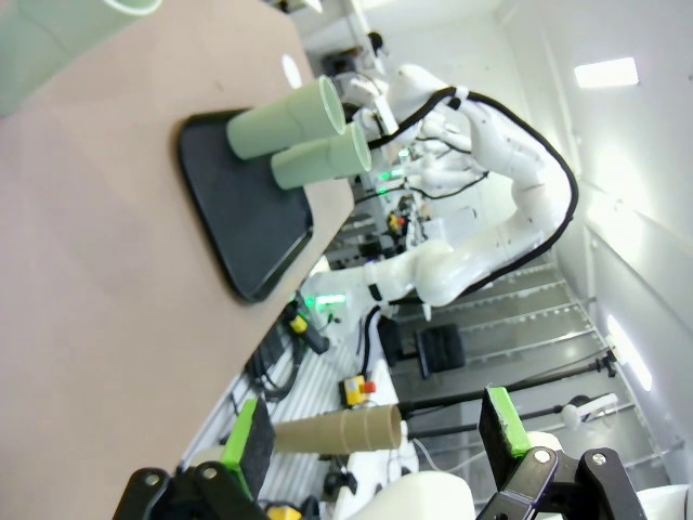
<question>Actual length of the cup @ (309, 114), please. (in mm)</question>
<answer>179 millimeters</answer>
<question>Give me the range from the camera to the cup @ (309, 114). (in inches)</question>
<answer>19.5 inches</answer>
